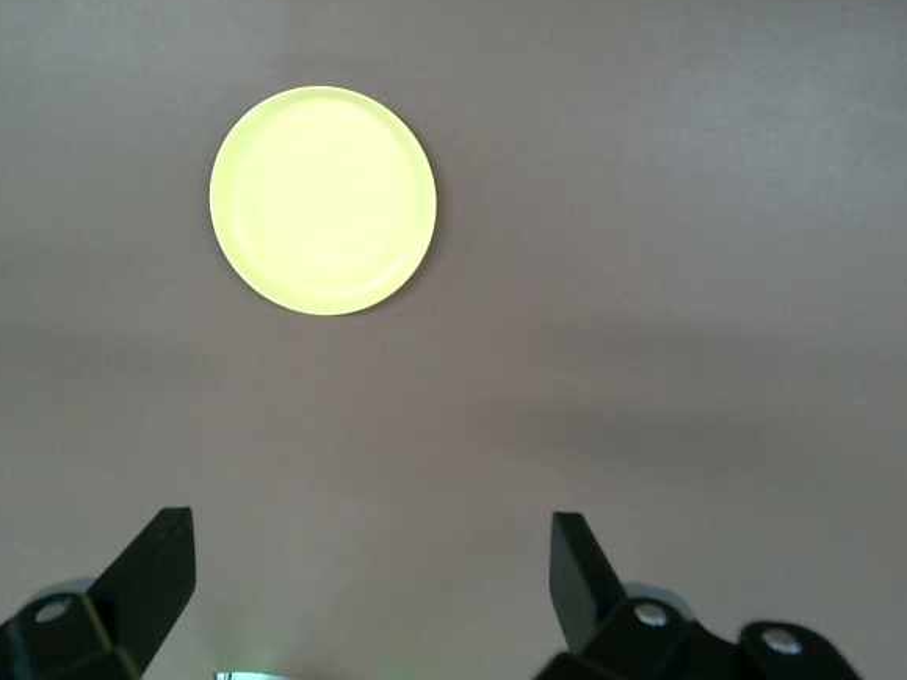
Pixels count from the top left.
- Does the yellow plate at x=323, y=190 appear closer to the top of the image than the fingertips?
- yes
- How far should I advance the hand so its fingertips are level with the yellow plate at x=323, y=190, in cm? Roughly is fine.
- about 36 cm
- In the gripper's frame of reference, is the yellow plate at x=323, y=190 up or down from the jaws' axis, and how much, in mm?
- 116 mm up
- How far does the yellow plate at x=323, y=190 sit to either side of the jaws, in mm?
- 66 mm left
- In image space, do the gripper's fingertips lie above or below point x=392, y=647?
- above
